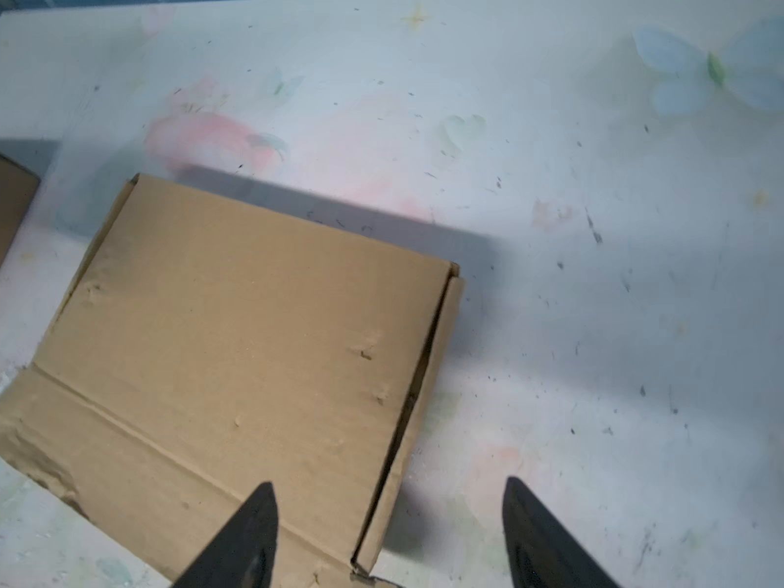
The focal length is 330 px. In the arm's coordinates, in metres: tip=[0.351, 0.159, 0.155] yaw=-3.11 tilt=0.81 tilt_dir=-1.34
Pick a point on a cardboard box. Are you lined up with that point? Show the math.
Cardboard box: at (237, 358)
Spot straight below the gripper: (424, 454)
Error right in the picture ≈ -0.111 m
Error up in the picture ≈ 0.057 m
Picture right, in the arm's axes = (cos(yaw), sin(yaw)) = (cos(-3.11), sin(-3.11)) = (-1.000, -0.032)
Picture up, in the arm's axes = (-sin(yaw), cos(yaw)) = (0.032, -1.000)
Move = error right · picture right + error up · picture up = -0.111 · (-1.000, -0.032) + 0.057 · (0.032, -1.000) = (0.113, -0.053) m
New position = tip + move = (0.351, 0.159) + (0.113, -0.053) = (0.464, 0.106) m
Length of the move = √(0.113² + (-0.053)²) = 0.125 m
Lined up (within 0.02 m)? 0.125 ≥ 0.02, so no
